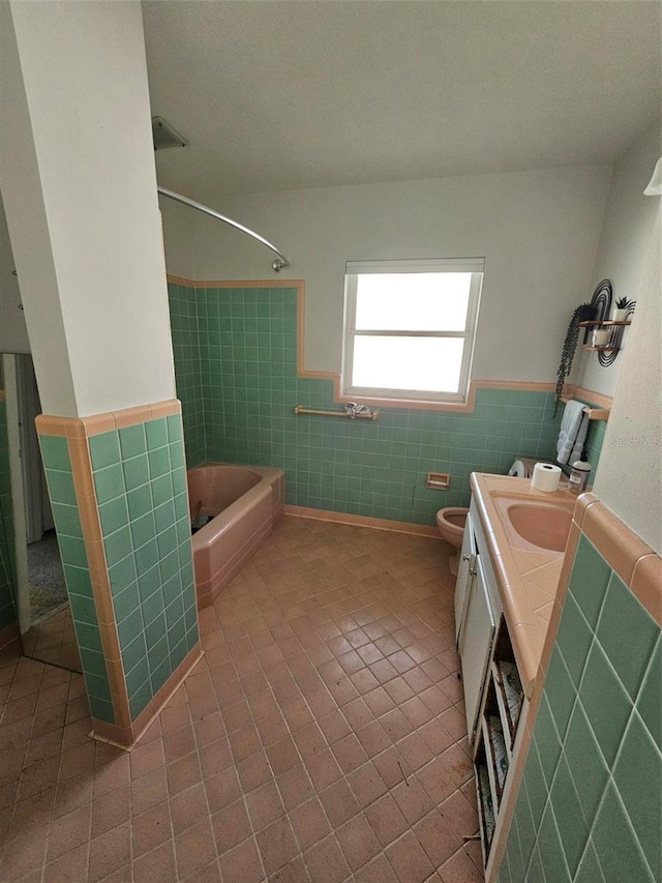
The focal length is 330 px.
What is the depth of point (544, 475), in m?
1.586
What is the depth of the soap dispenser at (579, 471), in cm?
156.8
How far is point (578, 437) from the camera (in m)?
1.739
